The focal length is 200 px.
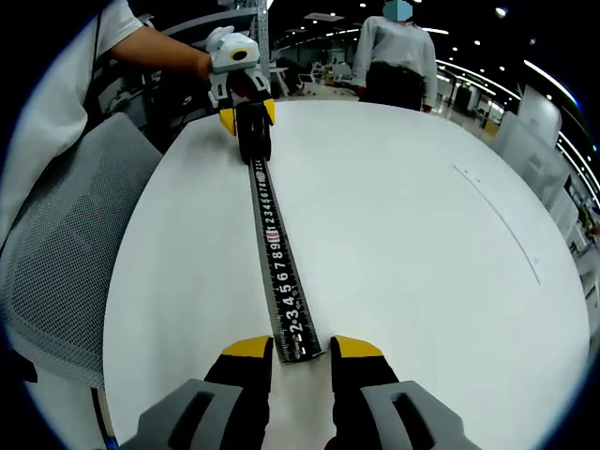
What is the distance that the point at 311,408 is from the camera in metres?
0.093

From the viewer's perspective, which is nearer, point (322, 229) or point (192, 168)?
point (322, 229)

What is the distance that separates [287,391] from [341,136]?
1.202 ft

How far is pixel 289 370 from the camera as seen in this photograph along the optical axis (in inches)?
4.37

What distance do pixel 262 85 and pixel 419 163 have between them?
0.965 ft

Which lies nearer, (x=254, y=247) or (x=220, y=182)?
(x=254, y=247)

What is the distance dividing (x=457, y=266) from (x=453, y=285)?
24 mm

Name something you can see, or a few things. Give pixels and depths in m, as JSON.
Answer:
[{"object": "blade", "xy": [277, 254], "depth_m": 0.162}]

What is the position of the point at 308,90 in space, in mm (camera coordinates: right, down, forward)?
(144, -3236, 3501)

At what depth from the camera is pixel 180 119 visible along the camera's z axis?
88.6 cm

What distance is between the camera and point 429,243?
0.572 feet

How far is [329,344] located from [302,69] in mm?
5052

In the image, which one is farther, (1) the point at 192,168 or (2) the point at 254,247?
(1) the point at 192,168

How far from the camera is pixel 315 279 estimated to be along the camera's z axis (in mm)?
154

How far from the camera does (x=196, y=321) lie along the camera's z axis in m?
0.130

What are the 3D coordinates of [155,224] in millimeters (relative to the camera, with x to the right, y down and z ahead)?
(-181, -16, 196)

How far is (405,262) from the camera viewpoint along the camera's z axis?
0.162 metres

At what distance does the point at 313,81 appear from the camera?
12.181ft
